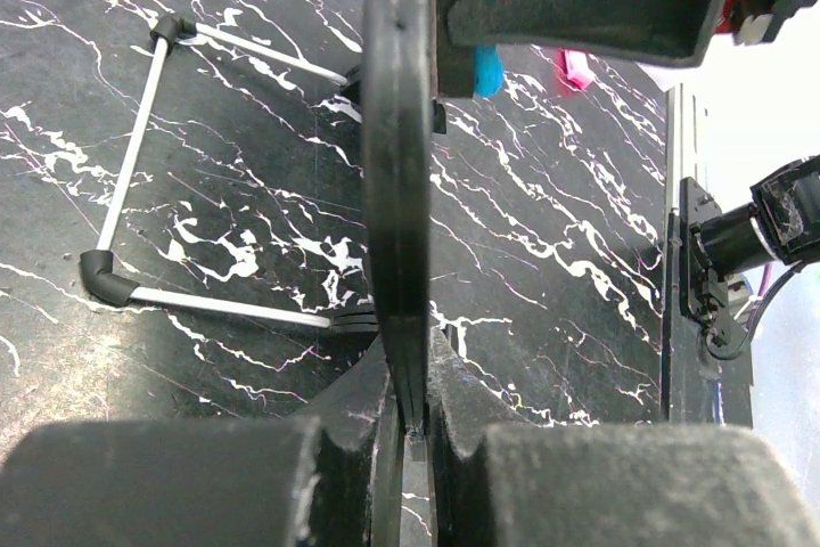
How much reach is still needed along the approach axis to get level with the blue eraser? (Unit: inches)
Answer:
3.6
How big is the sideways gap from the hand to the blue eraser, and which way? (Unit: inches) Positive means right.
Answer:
1.0
